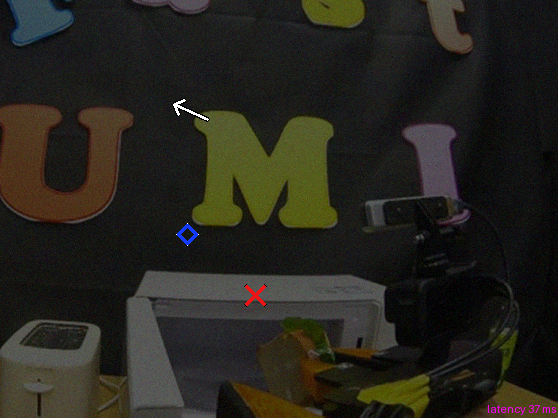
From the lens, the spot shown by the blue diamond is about 98.2 centimeters away.
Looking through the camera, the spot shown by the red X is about 60.1 centimeters away.
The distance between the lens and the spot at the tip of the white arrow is 100.4 centimeters.
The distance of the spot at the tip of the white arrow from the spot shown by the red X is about 61.6 centimeters.
